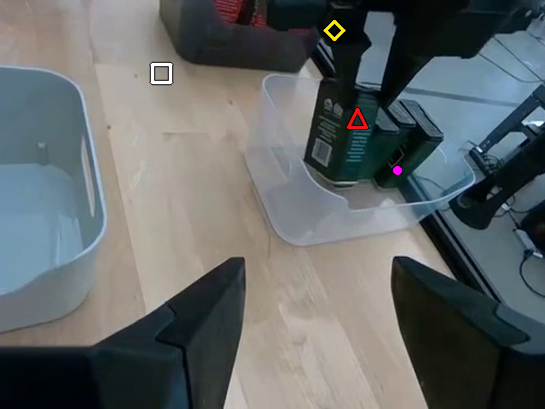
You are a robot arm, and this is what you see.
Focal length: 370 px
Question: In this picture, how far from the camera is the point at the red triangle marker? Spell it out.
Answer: Thirty centimetres.

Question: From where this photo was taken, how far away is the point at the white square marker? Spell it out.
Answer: Forty centimetres.

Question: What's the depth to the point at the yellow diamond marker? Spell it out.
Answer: Twenty-three centimetres.

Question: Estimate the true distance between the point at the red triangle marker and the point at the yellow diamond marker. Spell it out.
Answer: Eight centimetres.

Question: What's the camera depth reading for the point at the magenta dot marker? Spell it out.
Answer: Thirty-nine centimetres.

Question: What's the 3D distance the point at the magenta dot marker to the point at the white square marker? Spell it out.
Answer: Twenty-eight centimetres.

